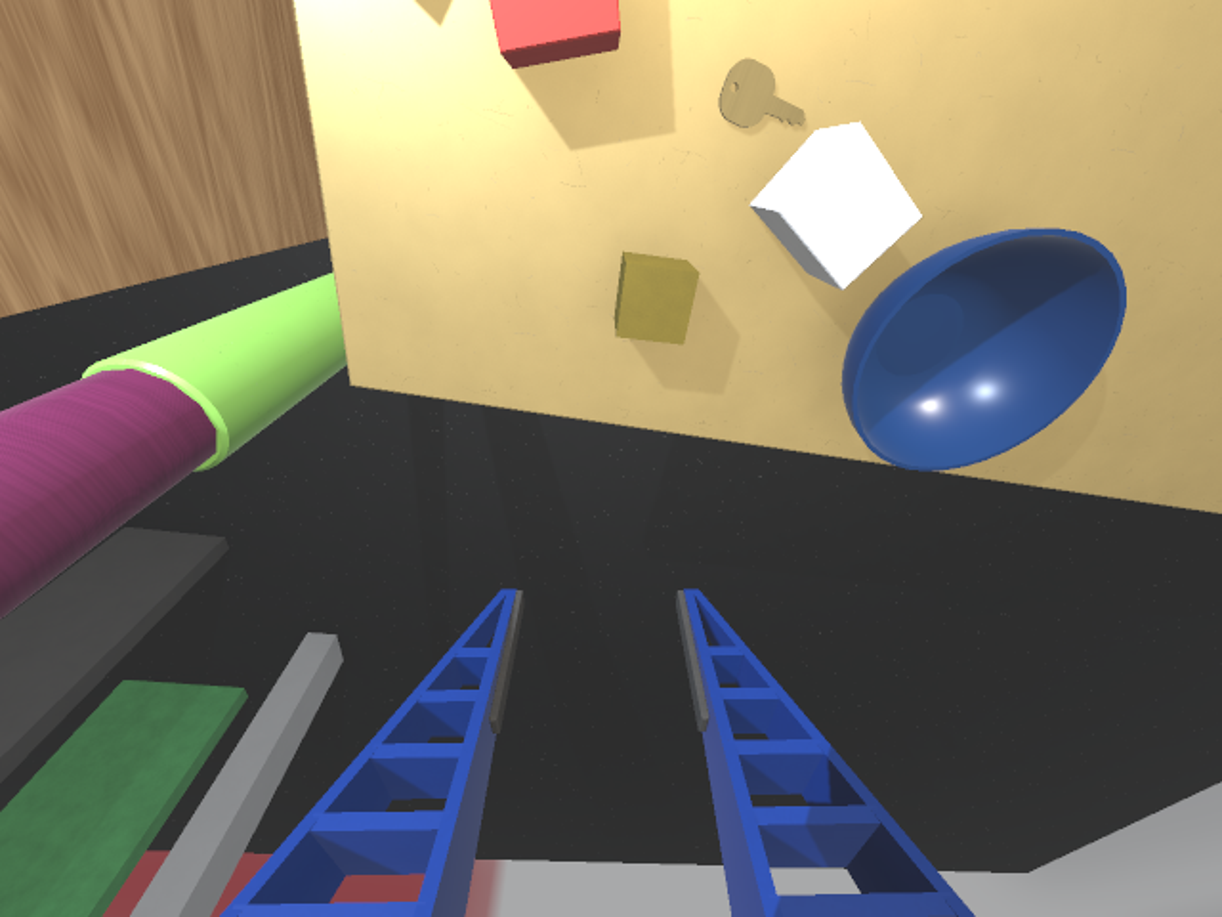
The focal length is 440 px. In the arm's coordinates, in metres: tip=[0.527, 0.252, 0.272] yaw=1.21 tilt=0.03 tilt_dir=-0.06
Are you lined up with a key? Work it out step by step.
Key: pixel (755, 96)
Spot straight below the gripper: (598, 330)
Gap right in the picture ≈ 0.082 m
Gap up in the picture ≈ 0.126 m
Picture right, in the arm's axes = (cos(yaw), sin(yaw)) = (cos(1.21), sin(1.21)) = (0.353, 0.936)
Picture up, in the arm's axes = (-sin(yaw), cos(yaw)) = (-0.936, 0.353)
Move = gap right · picture right + gap up · picture up = 0.082 · (0.353, 0.936) + 0.126 · (-0.936, 0.353) = (-0.089, 0.121) m
New position = tip + move = (0.527, 0.252) + (-0.089, 0.121) = (0.438, 0.373) m
Distance to move = √((-0.089)² + 0.121²) = 0.150 m
Lined up (within 0.02 m)? 0.150 ≥ 0.02, so no
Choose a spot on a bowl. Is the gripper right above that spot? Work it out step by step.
Bowl: pixel (982, 346)
Spot straight below the gripper: (598, 330)
Gap right in the picture ≈ 0.266 m
Gap up in the picture ≈ -0.005 m
Picture right, in the arm's axes = (cos(yaw), sin(yaw)) = (cos(1.21), sin(1.21)) = (0.353, 0.936)
Picture up, in the arm's axes = (-sin(yaw), cos(yaw)) = (-0.936, 0.353)
Move = gap right · picture right + gap up · picture up = 0.266 · (0.353, 0.936) + (-0.005) · (-0.936, 0.353) = (0.099, 0.247) m
New position = tip + move = (0.527, 0.252) + (0.099, 0.247) = (0.626, 0.499) m
Distance to move = √(0.099² + 0.247²) = 0.266 m
Lined up (within 0.02 m)? 0.266 ≥ 0.02, so no
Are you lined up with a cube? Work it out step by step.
Cube: pixel (653, 298)
Spot straight below the gripper: (598, 330)
Gap right in the picture ≈ 0.031 m
Gap up in the picture ≈ 0.031 m
Picture right, in the arm's axes = (cos(yaw), sin(yaw)) = (cos(1.21), sin(1.21)) = (0.353, 0.936)
Picture up, in the arm's axes = (-sin(yaw), cos(yaw)) = (-0.936, 0.353)
Move = gap right · picture right + gap up · picture up = 0.031 · (0.353, 0.936) + 0.031 · (-0.936, 0.353) = (-0.018, 0.040) m
New position = tip + move = (0.527, 0.252) + (-0.018, 0.040) = (0.509, 0.292) m
Distance to move = √((-0.018)² + 0.040²) = 0.044 m
Lined up (within 0.02 m)? 0.044 ≥ 0.02, so no
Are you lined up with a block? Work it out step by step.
Block: pixel (837, 205)
Spot straight below the gripper: (598, 330)
Gap right in the picture ≈ 0.119 m
Gap up in the picture ≈ 0.079 m
Picture right, in the arm's axes = (cos(yaw), sin(yaw)) = (cos(1.21), sin(1.21)) = (0.353, 0.936)
Picture up, in the arm's axes = (-sin(yaw), cos(yaw)) = (-0.936, 0.353)
Move = gap right · picture right + gap up · picture up = 0.119 · (0.353, 0.936) + 0.079 · (-0.936, 0.353) = (-0.032, 0.139) m
New position = tip + move = (0.527, 0.252) + (-0.032, 0.139) = (0.495, 0.391) m
Distance to move = √((-0.032)² + 0.139²) = 0.143 m
Lined up (within 0.02 m)? 0.143 ≥ 0.02, so no
